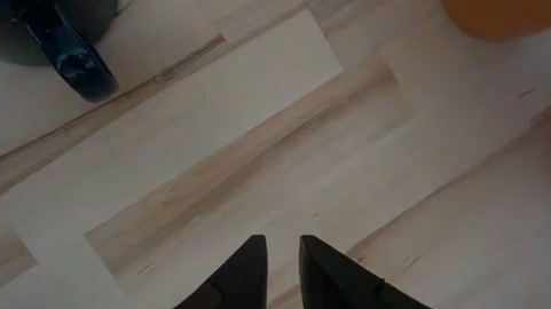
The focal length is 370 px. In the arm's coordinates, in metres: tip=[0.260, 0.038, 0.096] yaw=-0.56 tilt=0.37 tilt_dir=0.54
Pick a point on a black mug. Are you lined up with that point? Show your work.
Black mug: at (32, 22)
Spot straight below the gripper: (236, 219)
Error right in the image ≈ -0.083 m
Error up in the image ≈ 0.080 m
Image right, in the arm's axes = (cos(yaw), sin(yaw)) = (cos(-0.56), sin(-0.56)) = (0.847, -0.531)
Image up, in the arm's axes = (-sin(yaw), cos(yaw)) = (0.531, 0.847)
Move = error right · image right + error up · image up = -0.083 · (0.847, -0.531) + 0.080 · (0.531, 0.847) = (-0.028, 0.112) m
Goal = tip + move = (0.260, 0.038) + (-0.028, 0.112) = (0.232, 0.150) m
Length of the move = √((-0.028)² + 0.112²) = 0.115 m
Lined up (within 0.02 m)? 0.115 ≥ 0.02, so no
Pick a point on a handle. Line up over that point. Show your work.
Handle: at (72, 56)
Spot straight below the gripper: (236, 219)
Error right in the image ≈ -0.071 m
Error up in the image ≈ 0.070 m
Image right, in the arm's axes = (cos(yaw), sin(yaw)) = (cos(-0.56), sin(-0.56)) = (0.847, -0.531)
Image up, in the arm's axes = (-sin(yaw), cos(yaw)) = (0.531, 0.847)
Move = error right · image right + error up · image up = -0.071 · (0.847, -0.531) + 0.070 · (0.531, 0.847) = (-0.023, 0.097) m
Goal = tip + move = (0.260, 0.038) + (-0.023, 0.097) = (0.237, 0.135) m
Length of the move = √((-0.023)² + 0.097²) = 0.100 m
Lined up before the move (within 0.02 m)? 0.100 ≥ 0.02, so no
